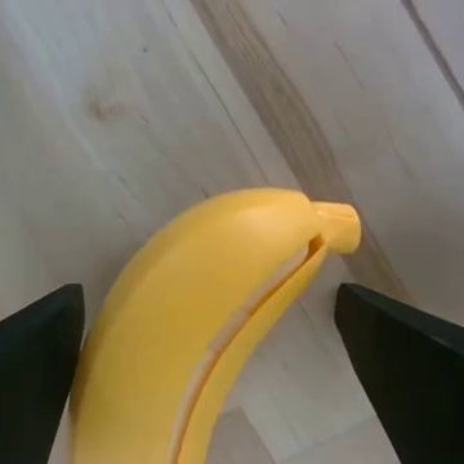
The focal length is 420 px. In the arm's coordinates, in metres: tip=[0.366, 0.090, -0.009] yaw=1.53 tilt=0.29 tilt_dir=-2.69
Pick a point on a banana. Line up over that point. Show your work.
Banana: pixel (206, 288)
Going straight down, the gripper lands at: (224, 301)
Offset right in the image ≈ -0.002 m
Offset up in the image ≈ 0.010 m
Image right, in the arm's axes = (cos(yaw), sin(yaw)) = (cos(1.53), sin(1.53)) = (0.041, 0.999)
Image up, in the arm's axes = (-sin(yaw), cos(yaw)) = (-0.999, 0.041)
Move = offset right · image right + offset up · image up = -0.002 · (0.041, 0.999) + 0.010 · (-0.999, 0.041) = (-0.010, -0.002) m
Goal = tip + move = (0.366, 0.090) + (-0.010, -0.002) = (0.356, 0.088) m
Length of the move = √((-0.010)² + (-0.002)²) = 0.010 m
Lined up already (within 0.02 m)? 0.010 < 0.02, so yes
